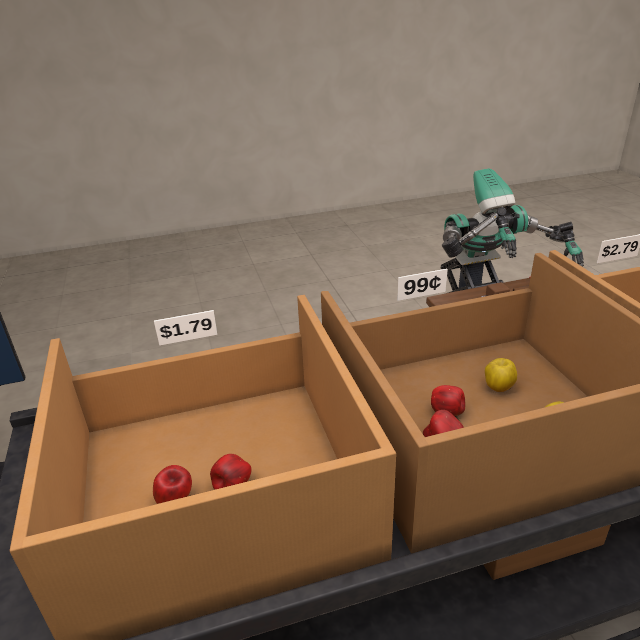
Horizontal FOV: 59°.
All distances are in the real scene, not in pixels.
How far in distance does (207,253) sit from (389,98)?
268.4 cm

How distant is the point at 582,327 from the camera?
6.903ft

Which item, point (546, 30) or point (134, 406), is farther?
point (546, 30)

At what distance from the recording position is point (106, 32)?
5260 mm

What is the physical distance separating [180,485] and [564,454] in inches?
44.38

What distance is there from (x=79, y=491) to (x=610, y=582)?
1.987m

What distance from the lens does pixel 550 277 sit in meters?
2.231

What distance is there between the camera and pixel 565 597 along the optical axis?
215.3cm

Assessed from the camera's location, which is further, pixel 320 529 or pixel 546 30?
pixel 546 30

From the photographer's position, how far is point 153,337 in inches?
180.29

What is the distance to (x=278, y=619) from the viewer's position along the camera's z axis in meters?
1.429

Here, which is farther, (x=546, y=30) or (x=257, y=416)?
(x=546, y=30)

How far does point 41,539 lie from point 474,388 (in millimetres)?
1576

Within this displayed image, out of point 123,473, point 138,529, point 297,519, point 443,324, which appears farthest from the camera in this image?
point 443,324

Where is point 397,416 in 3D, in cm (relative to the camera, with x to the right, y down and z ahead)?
(20.8, 25.9, 151.7)

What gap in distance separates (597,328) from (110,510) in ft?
5.784

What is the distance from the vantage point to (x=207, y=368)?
208.7 cm

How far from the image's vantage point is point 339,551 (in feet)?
4.981

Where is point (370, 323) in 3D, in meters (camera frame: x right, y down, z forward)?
(0.196, 0.014, 2.202)

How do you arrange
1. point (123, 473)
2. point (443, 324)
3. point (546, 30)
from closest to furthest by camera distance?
1. point (123, 473)
2. point (443, 324)
3. point (546, 30)

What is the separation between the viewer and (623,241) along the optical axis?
2552 millimetres

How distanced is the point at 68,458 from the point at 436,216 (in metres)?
5.526

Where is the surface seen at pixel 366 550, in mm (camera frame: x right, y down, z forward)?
(127, 632, 1551)
